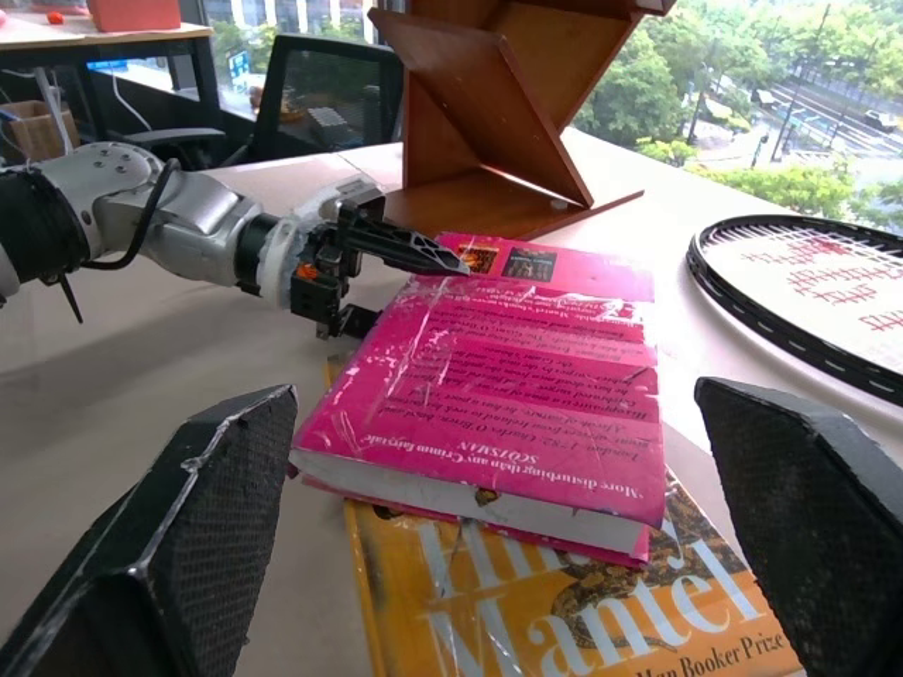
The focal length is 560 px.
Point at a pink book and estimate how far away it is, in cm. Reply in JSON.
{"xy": [497, 401], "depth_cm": 25.9}
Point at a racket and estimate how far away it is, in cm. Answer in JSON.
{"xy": [810, 282], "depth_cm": 43.9}
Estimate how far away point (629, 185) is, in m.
0.630
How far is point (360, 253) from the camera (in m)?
0.341
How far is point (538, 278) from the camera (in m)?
0.354
